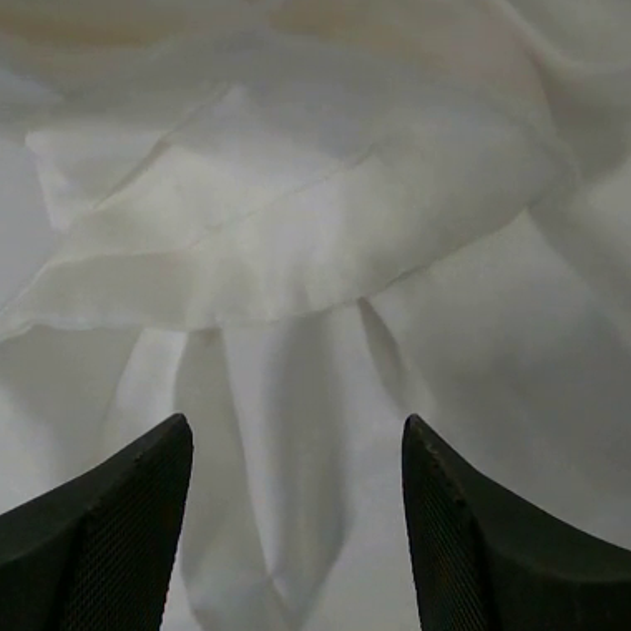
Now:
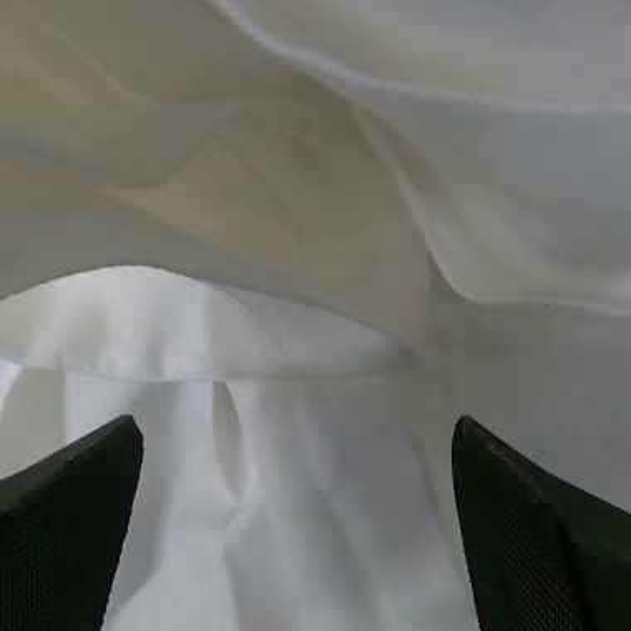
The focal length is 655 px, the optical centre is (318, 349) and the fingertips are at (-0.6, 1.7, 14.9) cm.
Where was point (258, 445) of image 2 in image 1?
[419, 360]
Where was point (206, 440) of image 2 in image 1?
[367, 368]
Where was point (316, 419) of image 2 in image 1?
[468, 309]
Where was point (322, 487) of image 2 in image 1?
[489, 384]
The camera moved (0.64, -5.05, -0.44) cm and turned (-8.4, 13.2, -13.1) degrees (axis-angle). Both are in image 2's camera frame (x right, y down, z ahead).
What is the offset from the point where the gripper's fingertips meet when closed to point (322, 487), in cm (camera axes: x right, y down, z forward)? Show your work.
In image 1: (489, 384)
Lens distortion: small
With the camera's turn undone = (489, 384) rotated by (8.4, -13.2, 13.1) degrees = (334, 308)
Disparity in y = 308 - 487 = -179 px
Pixels from centre = 308 - 349 = -41 px
Depth = (focal length * move down - pixels from centre * move ahead) / disparity = (655 * (-5.05) - (-41) * (-0.44)) / (-179) = (-3307.75 - 18.04) / (-179) = -3325.79 / (-179) = 18.6 cm
Right of the camera = (x - centre x) * depth / focal length = (322 - 318) * 18.6 / 655 = 0.1 cm
Down from the camera = (y - centre y) * depth / focal length = (487 - 349) * 18.6 / 655 = 3.9 cm
From the fingertips = (right, down, depth) - fingertips = (0.1, 3.9, 18.6) - (-0.6, 1.7, 14.9) = (0.7, 2.2, 3.7) cm
Between the fingers? no
